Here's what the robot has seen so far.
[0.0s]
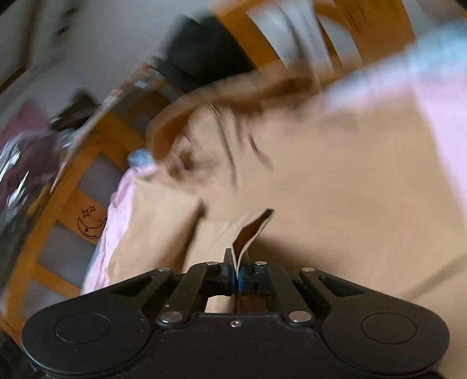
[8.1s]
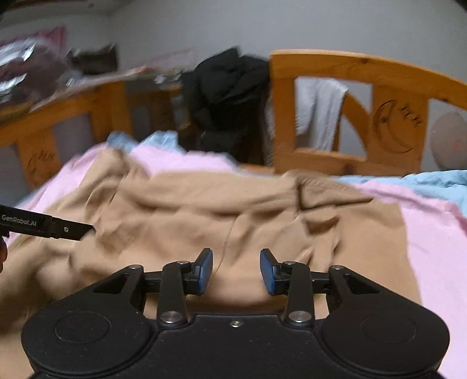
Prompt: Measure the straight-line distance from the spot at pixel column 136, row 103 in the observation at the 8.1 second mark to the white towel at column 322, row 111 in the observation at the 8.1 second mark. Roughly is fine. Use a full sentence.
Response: Measured point to point, the spot at pixel column 136, row 103 in the observation at the 8.1 second mark and the white towel at column 322, row 111 in the observation at the 8.1 second mark are 26 inches apart.

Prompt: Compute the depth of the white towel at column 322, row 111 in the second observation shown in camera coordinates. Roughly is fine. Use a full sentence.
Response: The z-distance from the camera to the white towel at column 322, row 111 in the second observation shown is 28 inches.

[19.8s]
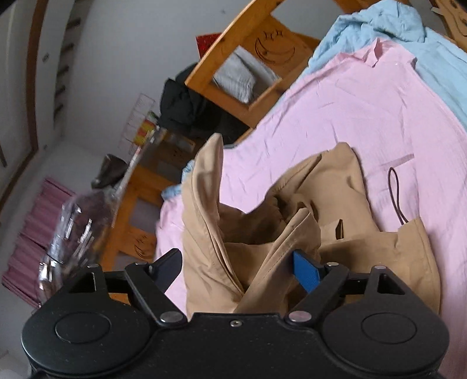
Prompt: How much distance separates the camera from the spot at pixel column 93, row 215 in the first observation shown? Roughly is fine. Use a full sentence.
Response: The picture puts the spot at pixel column 93, row 215 in the first observation shown at a depth of 22 inches.

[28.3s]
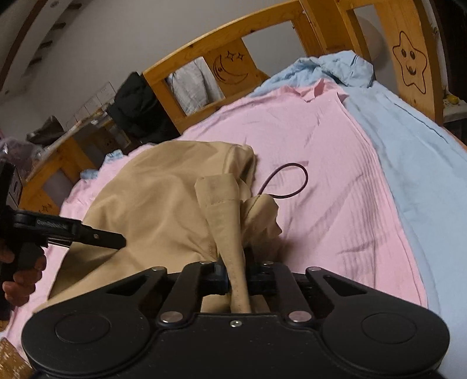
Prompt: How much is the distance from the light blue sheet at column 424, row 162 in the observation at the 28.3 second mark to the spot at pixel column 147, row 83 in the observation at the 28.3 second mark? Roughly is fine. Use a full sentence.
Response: distance from the light blue sheet at column 424, row 162 in the observation at the 28.3 second mark to the spot at pixel column 147, row 83 in the observation at the 28.3 second mark is roughly 41 inches

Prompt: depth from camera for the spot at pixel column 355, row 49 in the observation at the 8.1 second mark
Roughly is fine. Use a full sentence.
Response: The spot at pixel column 355, row 49 in the observation at the 8.1 second mark sits 54 inches from the camera.

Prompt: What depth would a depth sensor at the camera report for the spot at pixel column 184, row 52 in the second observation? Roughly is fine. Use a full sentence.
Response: The estimated depth of the spot at pixel column 184, row 52 in the second observation from the camera is 82 inches.

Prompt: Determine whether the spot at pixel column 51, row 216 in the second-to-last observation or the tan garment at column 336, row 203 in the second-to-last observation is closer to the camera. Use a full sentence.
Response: Comparing how far the spot at pixel column 51, row 216 in the second-to-last observation and the tan garment at column 336, row 203 in the second-to-last observation are from the camera, the nearer is the tan garment at column 336, row 203 in the second-to-last observation.

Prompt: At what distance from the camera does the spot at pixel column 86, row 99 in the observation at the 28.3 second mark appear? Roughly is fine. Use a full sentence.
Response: In camera coordinates, the spot at pixel column 86, row 99 in the observation at the 28.3 second mark has a depth of 87 inches.

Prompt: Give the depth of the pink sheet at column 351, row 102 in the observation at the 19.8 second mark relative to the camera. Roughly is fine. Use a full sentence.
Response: From the lens, the pink sheet at column 351, row 102 in the observation at the 19.8 second mark is about 13 inches away.

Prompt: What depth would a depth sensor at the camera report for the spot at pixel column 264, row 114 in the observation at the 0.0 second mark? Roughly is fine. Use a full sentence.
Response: The camera sees the spot at pixel column 264, row 114 in the observation at the 0.0 second mark at a depth of 12 inches.

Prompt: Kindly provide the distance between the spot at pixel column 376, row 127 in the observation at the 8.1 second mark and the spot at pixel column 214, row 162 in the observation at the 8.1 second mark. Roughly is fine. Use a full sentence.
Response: The segment joining the spot at pixel column 376, row 127 in the observation at the 8.1 second mark and the spot at pixel column 214, row 162 in the observation at the 8.1 second mark has a length of 12 inches.

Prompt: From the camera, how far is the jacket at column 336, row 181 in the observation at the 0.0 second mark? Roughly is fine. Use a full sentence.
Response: The picture puts the jacket at column 336, row 181 in the observation at the 0.0 second mark at a depth of 8 inches.

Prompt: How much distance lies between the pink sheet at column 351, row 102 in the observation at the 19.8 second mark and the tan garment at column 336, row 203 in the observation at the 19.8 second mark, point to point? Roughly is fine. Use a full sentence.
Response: Measured point to point, the pink sheet at column 351, row 102 in the observation at the 19.8 second mark and the tan garment at column 336, row 203 in the observation at the 19.8 second mark are 8 inches apart.

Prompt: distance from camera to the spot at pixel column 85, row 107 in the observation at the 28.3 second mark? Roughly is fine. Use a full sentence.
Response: Relative to the camera, the spot at pixel column 85, row 107 in the observation at the 28.3 second mark sits at a depth of 89 inches.

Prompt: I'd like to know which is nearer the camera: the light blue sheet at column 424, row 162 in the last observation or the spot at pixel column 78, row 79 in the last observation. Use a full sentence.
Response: The nearer to the camera, of the light blue sheet at column 424, row 162 in the last observation and the spot at pixel column 78, row 79 in the last observation, is the light blue sheet at column 424, row 162 in the last observation.

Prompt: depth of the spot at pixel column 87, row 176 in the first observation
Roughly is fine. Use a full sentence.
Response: From the lens, the spot at pixel column 87, row 176 in the first observation is about 22 inches away.

